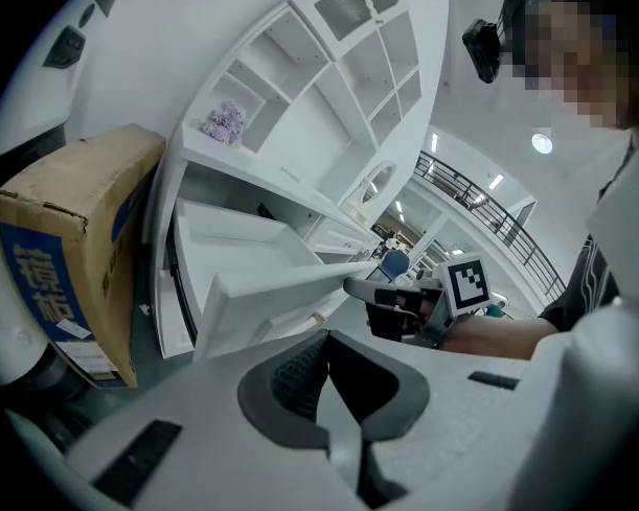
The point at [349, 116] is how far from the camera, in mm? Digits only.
746
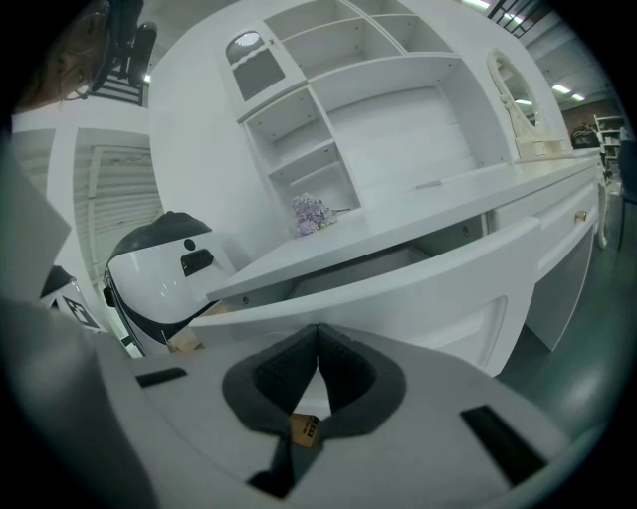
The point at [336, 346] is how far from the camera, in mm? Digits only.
81
